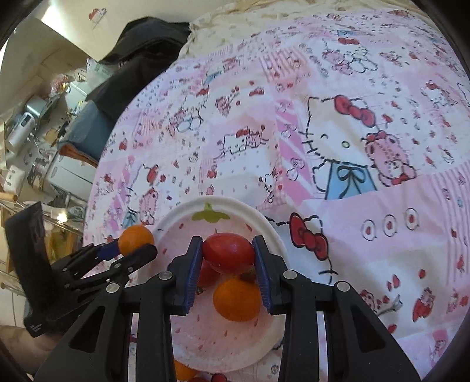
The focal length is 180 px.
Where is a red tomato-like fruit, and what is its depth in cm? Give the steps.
Position in the image: (229, 252)
Edge pixels: (228, 232), (228, 274)
Size in the image = 274 - 232 = 42 px
True size ≈ 2.7 cm
Depth = focal length * true size / size in the image = 180 * 2.7 / 42 = 11.6 cm
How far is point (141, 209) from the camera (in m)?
0.272
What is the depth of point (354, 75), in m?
0.163
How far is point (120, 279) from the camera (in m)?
0.127
